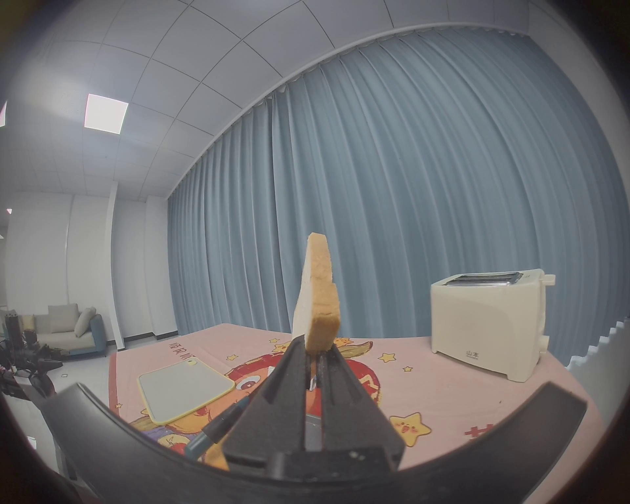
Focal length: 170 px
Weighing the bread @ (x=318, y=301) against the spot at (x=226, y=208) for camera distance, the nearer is the bread @ (x=318, y=301).
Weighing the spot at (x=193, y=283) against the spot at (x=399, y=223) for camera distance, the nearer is the spot at (x=399, y=223).
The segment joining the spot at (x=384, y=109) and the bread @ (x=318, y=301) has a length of 124 centimetres.
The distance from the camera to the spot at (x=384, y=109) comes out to 81 centimetres.
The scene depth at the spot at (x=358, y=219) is 94 centimetres.
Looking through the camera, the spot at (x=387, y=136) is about 83 centimetres away.
